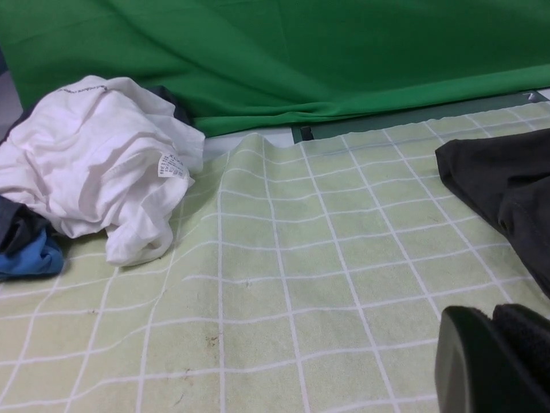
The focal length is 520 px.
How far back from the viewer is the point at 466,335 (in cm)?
9.9

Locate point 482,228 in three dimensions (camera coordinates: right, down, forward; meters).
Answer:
(0.164, 0.017, 0.408)

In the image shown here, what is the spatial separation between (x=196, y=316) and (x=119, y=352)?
5.3 cm

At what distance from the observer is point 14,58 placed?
633mm

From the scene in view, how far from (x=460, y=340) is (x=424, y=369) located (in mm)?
216

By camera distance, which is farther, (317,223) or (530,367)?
(317,223)

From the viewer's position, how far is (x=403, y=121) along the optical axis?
1.979 feet

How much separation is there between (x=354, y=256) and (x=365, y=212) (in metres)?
0.06

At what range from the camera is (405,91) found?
0.64 meters

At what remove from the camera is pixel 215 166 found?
1.856 ft

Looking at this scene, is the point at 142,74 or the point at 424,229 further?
the point at 142,74

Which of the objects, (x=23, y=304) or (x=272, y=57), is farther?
(x=272, y=57)

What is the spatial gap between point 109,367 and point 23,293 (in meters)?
0.14

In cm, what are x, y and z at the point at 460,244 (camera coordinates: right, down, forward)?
(14.2, 2.9, 39.4)

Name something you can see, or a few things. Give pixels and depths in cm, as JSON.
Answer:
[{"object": "white garment", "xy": [92, 160], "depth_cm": 44.4}]

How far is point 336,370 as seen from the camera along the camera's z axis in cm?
30.5

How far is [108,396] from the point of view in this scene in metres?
0.30

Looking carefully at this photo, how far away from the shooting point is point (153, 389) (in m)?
0.31
